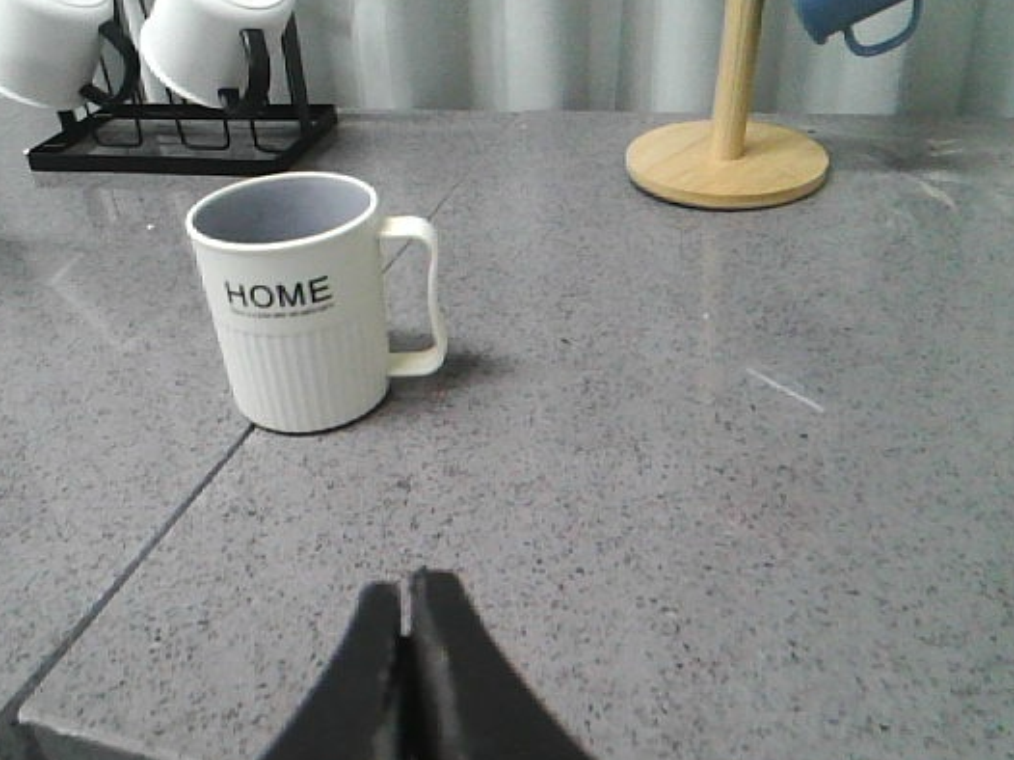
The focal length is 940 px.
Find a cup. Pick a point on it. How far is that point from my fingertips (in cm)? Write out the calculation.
Where the fingertips would meet: pixel (420, 651), depth ≈ 11.7 cm
Cup: pixel (284, 217), depth ≈ 43.1 cm
Forward = object depth - fingertip depth = 43.1 - 11.7 = 31.4 cm
Right of the fingertips ≈ -6.0 cm
Down from the fingertips ≈ -11.3 cm
Straight-line distance = √(forward² + right² + down²) = √(31.4² + (-6.0)² + (-11.3)²) = 33.9 cm
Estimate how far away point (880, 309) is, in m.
0.467
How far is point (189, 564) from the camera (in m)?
0.361
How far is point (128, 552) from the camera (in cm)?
37.0
